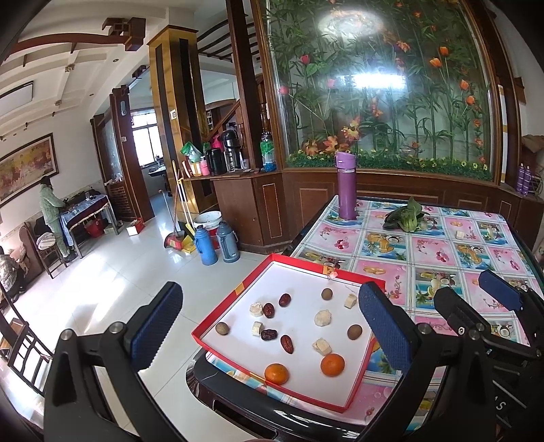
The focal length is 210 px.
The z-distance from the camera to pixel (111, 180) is 337 cm.
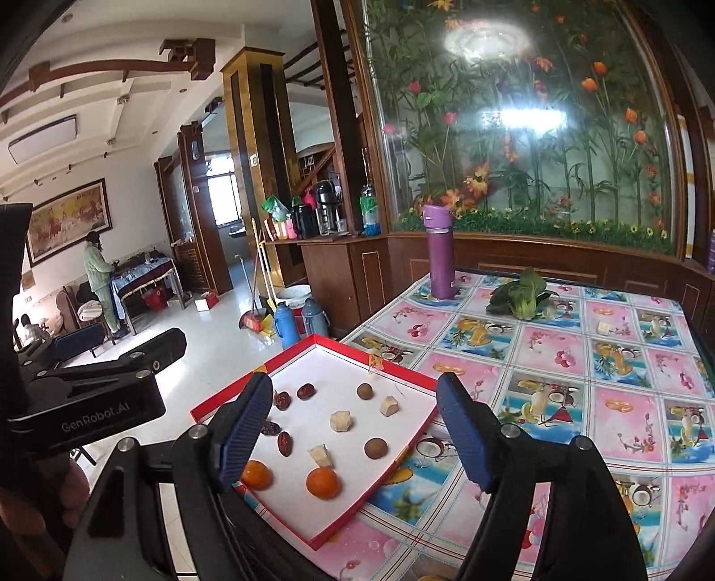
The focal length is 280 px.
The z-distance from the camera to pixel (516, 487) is 5 cm.
